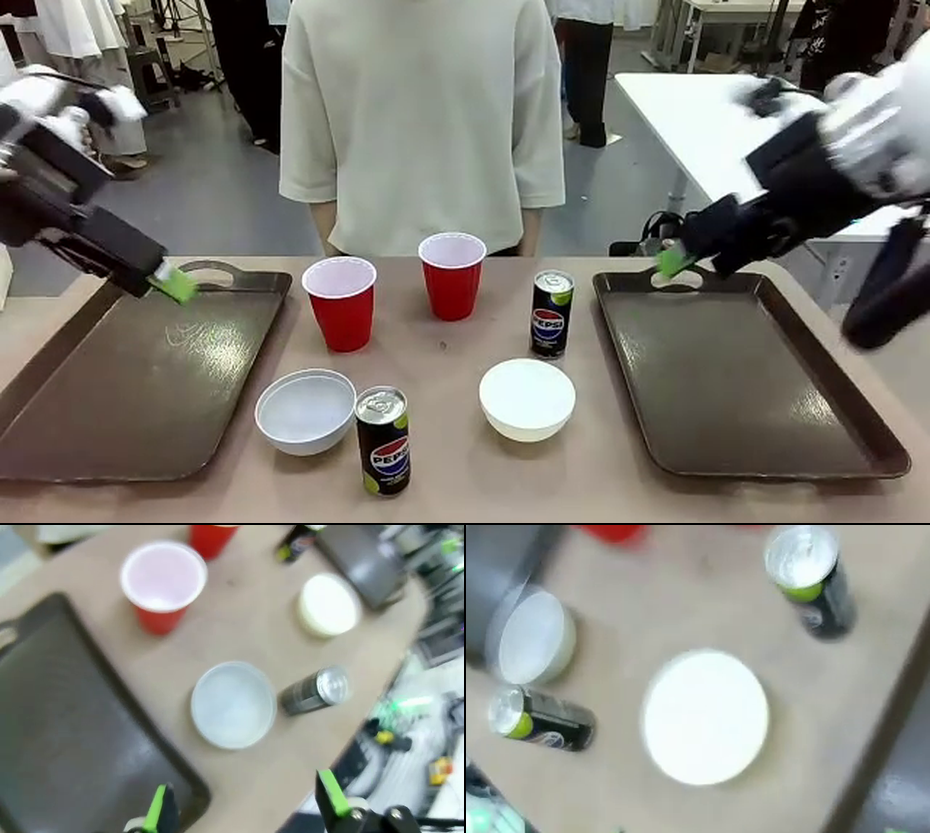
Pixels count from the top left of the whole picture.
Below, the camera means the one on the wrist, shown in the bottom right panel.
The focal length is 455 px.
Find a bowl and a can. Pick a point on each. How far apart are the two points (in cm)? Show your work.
Bowl: at (706, 717), depth: about 39.2 cm
Can: at (808, 576), depth: about 29.4 cm
Gap across the image: about 12.2 cm
Depth gap = 39.2 - 29.4 = 9.8 cm
Straight-line distance = sqrt(gap across the image^2 + depth gap^2) = sqrt(12.2^2 + 9.8^2) = 15.6 cm
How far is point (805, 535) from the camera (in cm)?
30.1
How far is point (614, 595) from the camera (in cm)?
49.7
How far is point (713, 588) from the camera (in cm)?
45.2
